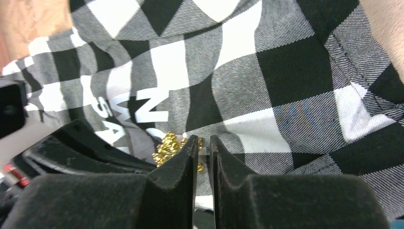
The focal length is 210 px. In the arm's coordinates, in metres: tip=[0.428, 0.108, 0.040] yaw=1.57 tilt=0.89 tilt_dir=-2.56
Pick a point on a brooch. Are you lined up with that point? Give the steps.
Brooch: at (166, 146)
Where the gripper would land if lowered straight down: (221, 131)
Gap right in the image ≈ -0.043 m
Gap up in the image ≈ -0.015 m
Image right, in the arm's axes = (cos(yaw), sin(yaw)) = (cos(1.57), sin(1.57)) = (0.001, 1.000)
Image up, in the arm's axes = (-sin(yaw), cos(yaw)) = (-1.000, 0.001)
Move = gap right * image right + gap up * image up = -0.043 * (0.001, 1.000) + (-0.015) * (-1.000, 0.001) = (0.015, -0.043) m
New position = tip + move = (0.428, 0.108) + (0.015, -0.043) = (0.443, 0.065) m
Distance to move = sqrt(0.015^2 + (-0.043)^2) = 0.046 m
Lined up (within 0.02 m)? 0.046 >= 0.02, so no
